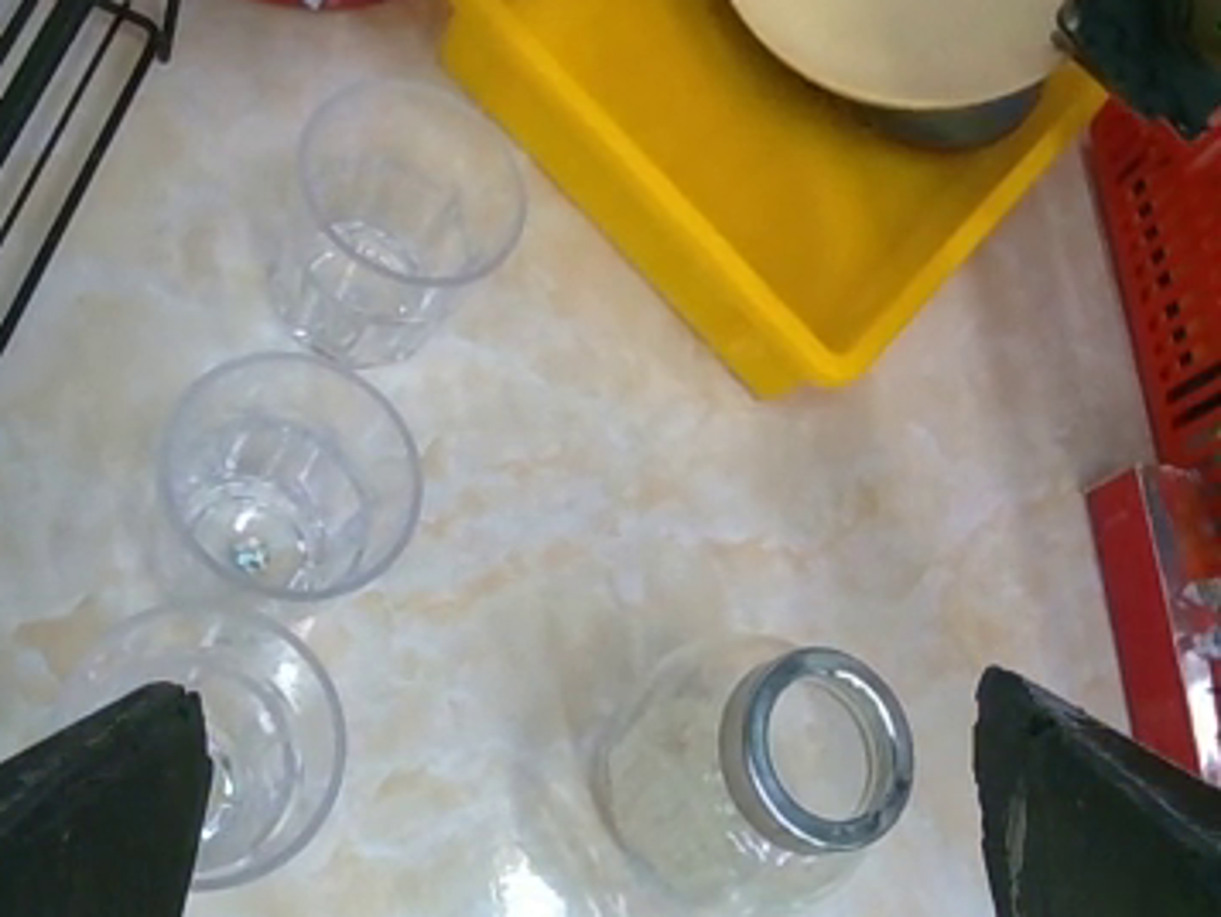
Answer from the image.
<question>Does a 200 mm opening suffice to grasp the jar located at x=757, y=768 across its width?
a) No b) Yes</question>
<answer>b) Yes</answer>
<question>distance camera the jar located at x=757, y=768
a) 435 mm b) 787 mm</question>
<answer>a) 435 mm</answer>
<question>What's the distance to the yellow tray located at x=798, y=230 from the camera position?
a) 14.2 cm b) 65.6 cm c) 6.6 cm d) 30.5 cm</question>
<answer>b) 65.6 cm</answer>
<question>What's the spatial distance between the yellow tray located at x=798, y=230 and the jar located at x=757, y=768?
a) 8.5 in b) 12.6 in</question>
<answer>b) 12.6 in</answer>
